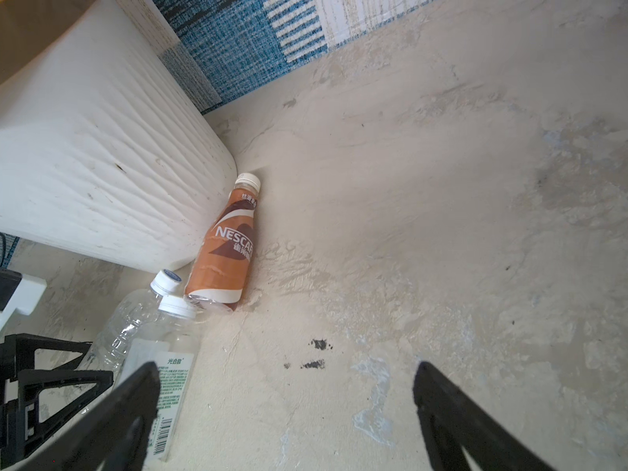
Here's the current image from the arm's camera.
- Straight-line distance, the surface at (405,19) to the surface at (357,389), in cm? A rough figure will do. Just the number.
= 44
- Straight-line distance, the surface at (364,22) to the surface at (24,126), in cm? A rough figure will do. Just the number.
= 43
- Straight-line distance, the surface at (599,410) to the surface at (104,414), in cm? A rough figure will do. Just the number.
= 27
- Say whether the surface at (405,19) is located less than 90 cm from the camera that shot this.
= yes
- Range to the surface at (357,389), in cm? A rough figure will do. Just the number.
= 23
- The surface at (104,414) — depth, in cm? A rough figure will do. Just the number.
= 6
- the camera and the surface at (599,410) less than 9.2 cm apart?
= no
